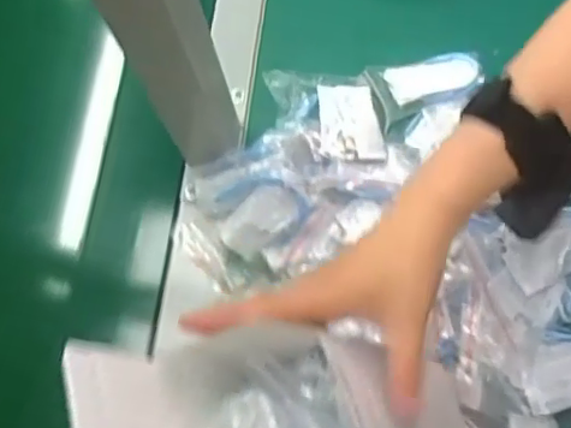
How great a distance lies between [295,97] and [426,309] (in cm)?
22.7

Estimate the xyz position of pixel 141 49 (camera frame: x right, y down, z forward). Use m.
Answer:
(-0.077, -0.089, 0.372)

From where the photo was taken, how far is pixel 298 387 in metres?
0.346

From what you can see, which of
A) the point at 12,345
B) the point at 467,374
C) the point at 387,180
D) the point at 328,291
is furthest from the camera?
the point at 12,345

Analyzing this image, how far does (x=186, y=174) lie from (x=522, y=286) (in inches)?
10.21

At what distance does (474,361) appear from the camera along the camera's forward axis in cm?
43.3

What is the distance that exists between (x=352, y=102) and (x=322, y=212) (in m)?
0.093

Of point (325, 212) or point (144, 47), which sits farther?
point (325, 212)

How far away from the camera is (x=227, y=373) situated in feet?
1.126

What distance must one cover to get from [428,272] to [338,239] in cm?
13.9

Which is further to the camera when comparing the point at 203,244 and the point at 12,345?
the point at 12,345

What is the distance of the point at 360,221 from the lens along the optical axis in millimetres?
484

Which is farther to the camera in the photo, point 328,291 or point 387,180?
point 387,180

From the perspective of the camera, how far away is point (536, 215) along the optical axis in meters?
0.399

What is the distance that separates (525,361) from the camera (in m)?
0.450

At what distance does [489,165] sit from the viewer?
358 mm

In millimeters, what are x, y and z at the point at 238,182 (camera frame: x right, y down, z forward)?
(-34, -24, 510)

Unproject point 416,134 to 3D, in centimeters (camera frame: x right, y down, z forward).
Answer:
(10.1, -6.1, 51.4)

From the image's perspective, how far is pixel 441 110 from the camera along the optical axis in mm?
516

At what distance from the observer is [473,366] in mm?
429

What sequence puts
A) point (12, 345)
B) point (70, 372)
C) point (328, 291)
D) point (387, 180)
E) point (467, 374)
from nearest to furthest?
point (70, 372)
point (328, 291)
point (467, 374)
point (387, 180)
point (12, 345)

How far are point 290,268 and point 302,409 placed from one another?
16.5cm

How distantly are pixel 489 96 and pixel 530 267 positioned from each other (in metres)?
0.166
